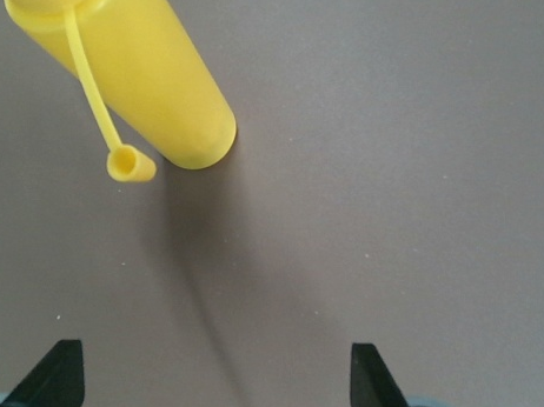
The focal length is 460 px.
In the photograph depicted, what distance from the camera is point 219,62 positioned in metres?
0.28

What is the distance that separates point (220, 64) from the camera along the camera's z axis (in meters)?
0.28

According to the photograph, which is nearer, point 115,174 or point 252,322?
point 115,174

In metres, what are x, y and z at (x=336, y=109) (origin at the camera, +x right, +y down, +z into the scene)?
(0.036, -0.053, 0.259)

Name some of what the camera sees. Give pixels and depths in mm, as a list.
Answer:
- yellow bottle [125, 44]: 151 mm

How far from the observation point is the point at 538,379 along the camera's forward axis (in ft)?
0.68

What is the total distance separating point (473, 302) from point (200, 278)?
0.452 feet

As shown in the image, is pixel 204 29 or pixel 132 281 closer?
pixel 132 281

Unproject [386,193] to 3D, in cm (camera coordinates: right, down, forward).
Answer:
(6.0, -0.5, 24.2)

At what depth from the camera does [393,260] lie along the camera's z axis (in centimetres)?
23.3

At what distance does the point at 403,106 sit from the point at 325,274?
102mm

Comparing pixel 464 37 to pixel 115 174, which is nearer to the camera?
pixel 115 174

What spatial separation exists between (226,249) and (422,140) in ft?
0.40

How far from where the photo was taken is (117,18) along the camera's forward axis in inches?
5.53

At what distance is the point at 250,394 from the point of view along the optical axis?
0.23m

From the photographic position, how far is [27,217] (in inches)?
11.11

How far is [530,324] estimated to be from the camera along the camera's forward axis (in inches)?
8.45

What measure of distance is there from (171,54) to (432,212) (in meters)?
0.15
